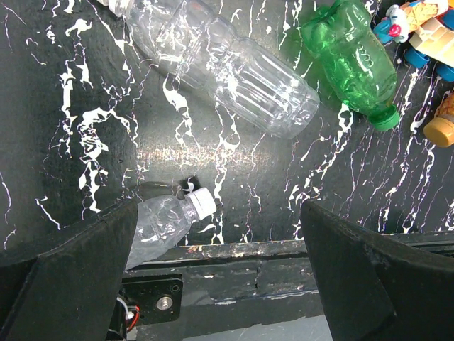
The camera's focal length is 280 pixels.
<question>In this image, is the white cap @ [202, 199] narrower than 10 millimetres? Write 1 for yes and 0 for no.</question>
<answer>0</answer>
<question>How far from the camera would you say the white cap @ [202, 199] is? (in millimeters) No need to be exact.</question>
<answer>292 millimetres</answer>
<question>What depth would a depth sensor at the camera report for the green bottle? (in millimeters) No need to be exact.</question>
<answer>260 millimetres</answer>
